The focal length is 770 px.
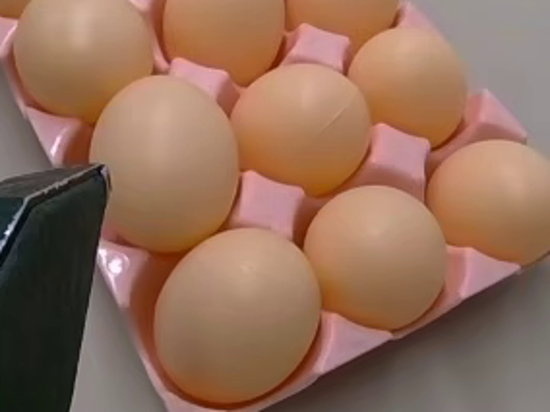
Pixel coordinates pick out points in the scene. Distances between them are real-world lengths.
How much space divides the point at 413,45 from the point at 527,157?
0.164 feet

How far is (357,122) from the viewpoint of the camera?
0.709 feet

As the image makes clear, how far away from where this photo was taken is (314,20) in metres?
0.256

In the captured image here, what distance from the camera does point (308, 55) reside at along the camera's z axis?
0.245m

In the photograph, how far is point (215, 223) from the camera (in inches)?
7.75

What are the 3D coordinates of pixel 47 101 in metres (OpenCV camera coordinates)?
(-0.064, -0.030, 0.217)

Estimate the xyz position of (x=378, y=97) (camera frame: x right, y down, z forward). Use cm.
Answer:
(3.2, -3.3, 23.1)

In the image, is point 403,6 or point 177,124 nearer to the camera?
point 177,124

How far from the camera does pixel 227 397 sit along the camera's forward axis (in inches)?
7.22

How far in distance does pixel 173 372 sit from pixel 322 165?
6.9cm

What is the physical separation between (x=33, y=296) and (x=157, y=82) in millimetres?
142

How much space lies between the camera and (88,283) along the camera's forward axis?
95mm

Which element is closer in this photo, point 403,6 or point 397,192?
point 397,192

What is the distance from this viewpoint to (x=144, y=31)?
227mm

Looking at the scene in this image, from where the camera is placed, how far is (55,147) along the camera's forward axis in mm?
211

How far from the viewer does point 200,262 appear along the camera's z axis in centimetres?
18.7

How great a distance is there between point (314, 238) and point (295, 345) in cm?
3.2

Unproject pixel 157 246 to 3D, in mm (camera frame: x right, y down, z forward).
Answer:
(-29, 10, 194)

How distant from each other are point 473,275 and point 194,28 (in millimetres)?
113

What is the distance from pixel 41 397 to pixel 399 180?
160 millimetres
